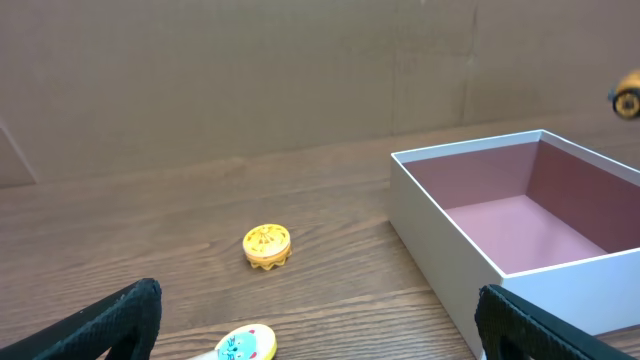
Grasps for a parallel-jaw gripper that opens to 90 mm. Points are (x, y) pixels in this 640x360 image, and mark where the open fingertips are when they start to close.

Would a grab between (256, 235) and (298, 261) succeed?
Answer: Yes

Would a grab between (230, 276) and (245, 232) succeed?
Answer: No

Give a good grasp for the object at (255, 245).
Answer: [[237, 260], [299, 245]]

